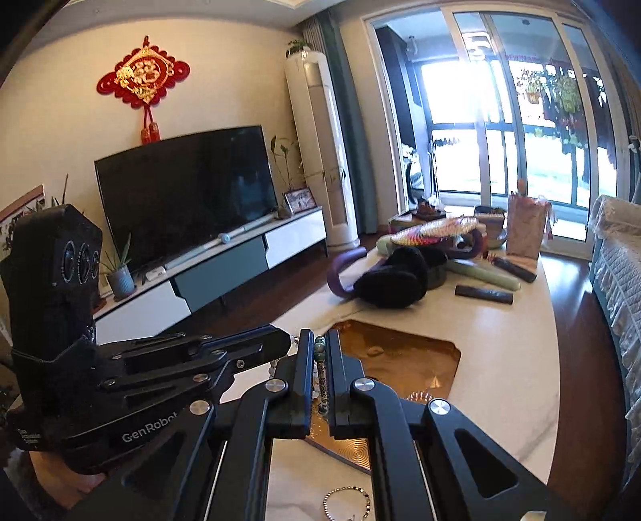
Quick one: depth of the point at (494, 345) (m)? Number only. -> 0.35
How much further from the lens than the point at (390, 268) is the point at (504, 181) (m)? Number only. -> 1.94
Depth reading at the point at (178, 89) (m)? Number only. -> 1.10
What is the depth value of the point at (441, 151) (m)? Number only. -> 2.92
